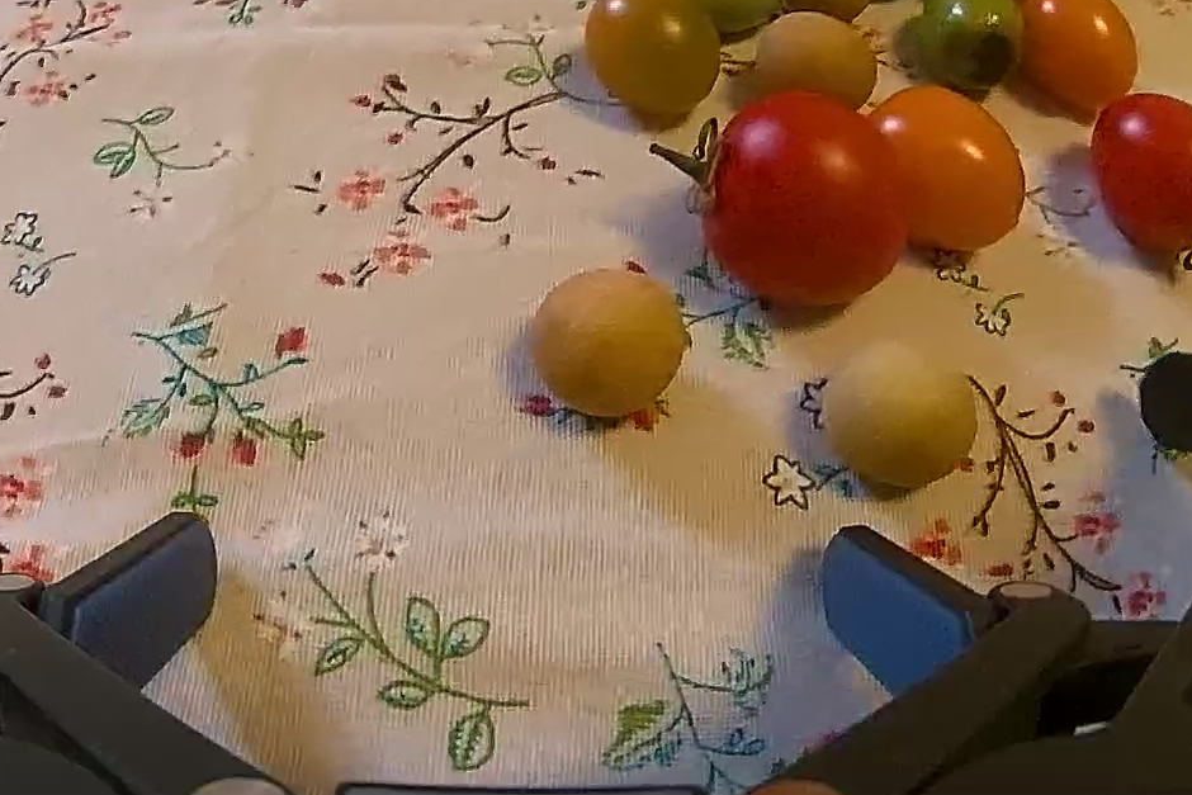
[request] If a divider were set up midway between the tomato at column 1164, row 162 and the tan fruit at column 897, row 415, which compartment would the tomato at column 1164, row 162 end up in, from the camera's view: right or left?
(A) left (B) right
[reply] B
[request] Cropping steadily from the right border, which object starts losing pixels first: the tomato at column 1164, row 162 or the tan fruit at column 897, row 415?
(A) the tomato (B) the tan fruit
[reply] A
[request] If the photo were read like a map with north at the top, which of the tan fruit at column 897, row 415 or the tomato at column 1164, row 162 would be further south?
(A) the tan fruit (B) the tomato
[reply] A
